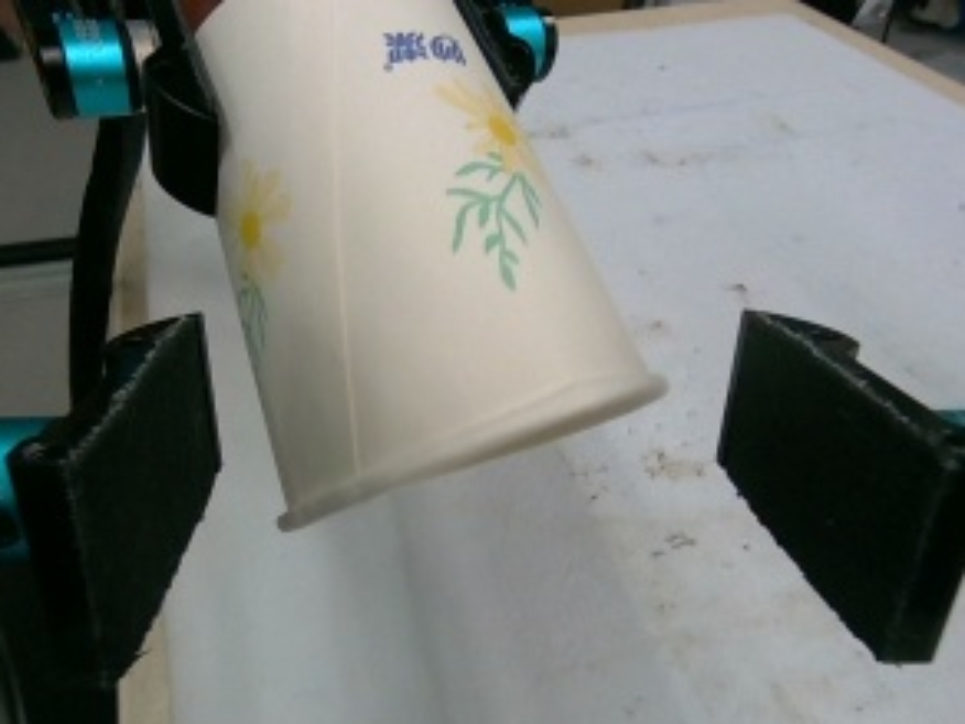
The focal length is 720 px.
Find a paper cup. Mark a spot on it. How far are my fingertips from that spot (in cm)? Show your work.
Where the fingertips would meet: pixel (469, 437), depth ≈ 11.2 cm
Paper cup: pixel (441, 345), depth ≈ 9.9 cm
Forward = object depth − fingertip depth = 9.9 − 11.2 = -1.3 cm
Right of the fingertips ≈ -0.5 cm
Down from the fingertips ≈ -1.3 cm
Straight-line distance = √(forward² + right² + down²) = √((-1.3)² + (-0.5)² + (-1.3)²) = 1.9 cm
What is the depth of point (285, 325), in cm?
10.9
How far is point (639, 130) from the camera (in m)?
0.427
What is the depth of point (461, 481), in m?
0.250
